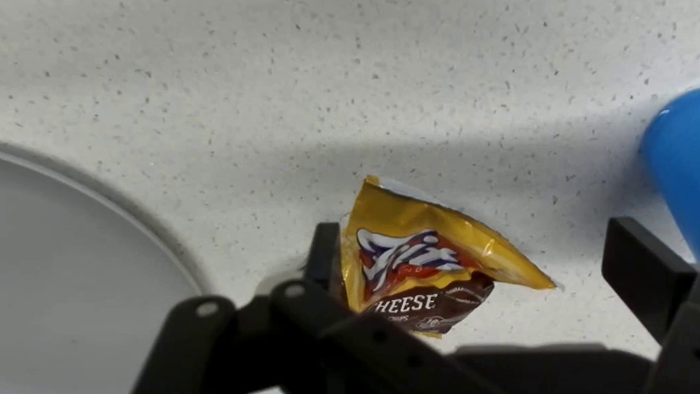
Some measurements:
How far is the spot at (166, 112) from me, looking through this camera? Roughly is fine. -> about 26 centimetres
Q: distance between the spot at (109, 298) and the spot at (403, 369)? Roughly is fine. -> about 31 centimetres
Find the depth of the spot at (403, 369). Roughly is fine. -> about 8 centimetres
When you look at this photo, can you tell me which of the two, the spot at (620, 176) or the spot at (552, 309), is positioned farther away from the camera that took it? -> the spot at (552, 309)
